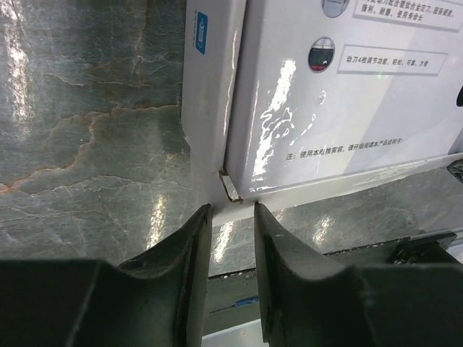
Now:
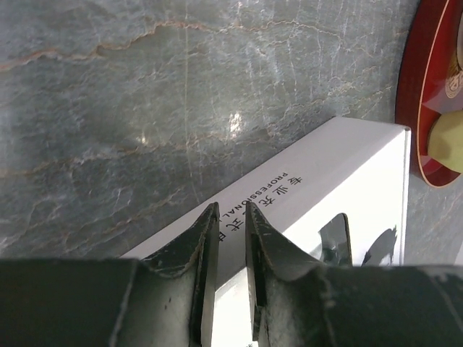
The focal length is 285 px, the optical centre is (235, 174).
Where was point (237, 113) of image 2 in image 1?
out of view
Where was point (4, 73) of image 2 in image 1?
out of view
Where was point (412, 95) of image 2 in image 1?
out of view
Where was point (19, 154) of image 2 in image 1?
out of view
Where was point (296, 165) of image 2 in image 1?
out of view
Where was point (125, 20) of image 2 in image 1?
out of view
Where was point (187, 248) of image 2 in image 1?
on the gripper
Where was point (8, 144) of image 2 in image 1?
out of view
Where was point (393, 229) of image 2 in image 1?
out of view
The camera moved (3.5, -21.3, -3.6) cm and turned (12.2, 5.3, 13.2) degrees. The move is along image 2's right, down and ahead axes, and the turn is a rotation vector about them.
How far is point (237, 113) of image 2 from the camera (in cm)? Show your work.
Match in image 1: out of view, so can't triangulate
Depth ≈ 18.1 cm
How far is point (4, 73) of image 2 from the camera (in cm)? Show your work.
Match in image 1: out of view, so can't triangulate
Depth ≈ 11.0 cm
